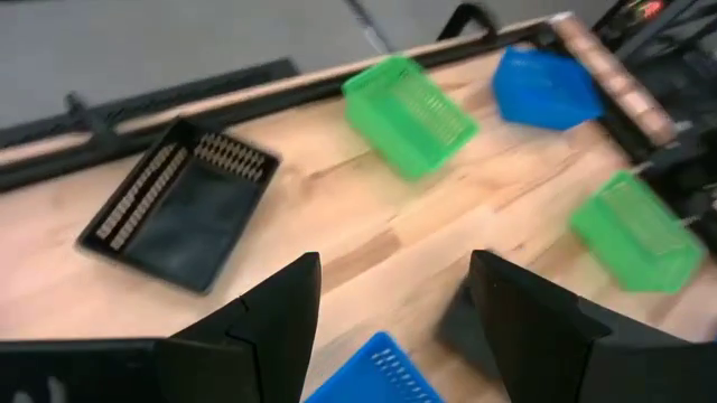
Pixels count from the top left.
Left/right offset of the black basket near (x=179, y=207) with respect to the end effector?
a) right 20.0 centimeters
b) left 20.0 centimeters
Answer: b) left 20.0 centimeters
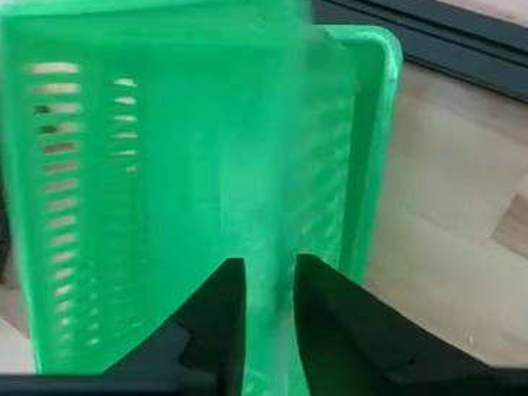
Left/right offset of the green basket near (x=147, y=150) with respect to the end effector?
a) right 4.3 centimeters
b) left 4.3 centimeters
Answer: b) left 4.3 centimeters
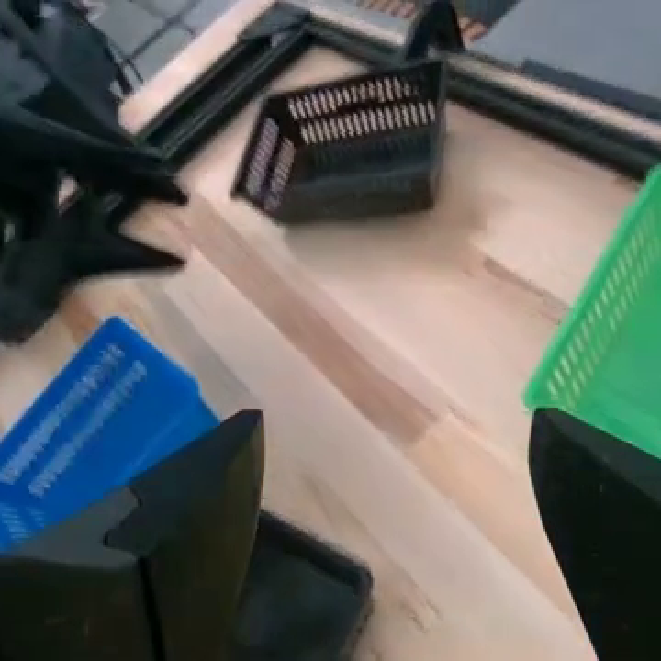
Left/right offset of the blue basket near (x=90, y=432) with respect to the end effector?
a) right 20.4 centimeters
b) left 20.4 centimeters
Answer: b) left 20.4 centimeters
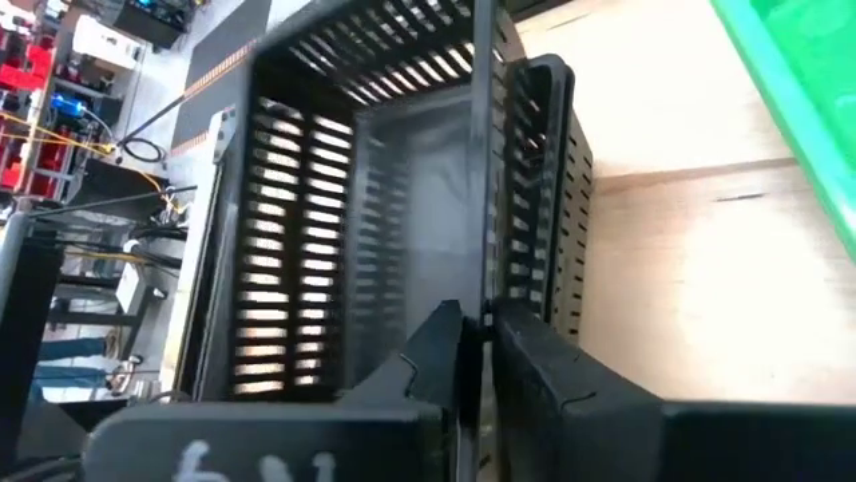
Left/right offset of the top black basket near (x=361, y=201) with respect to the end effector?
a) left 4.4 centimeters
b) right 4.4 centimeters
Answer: a) left 4.4 centimeters
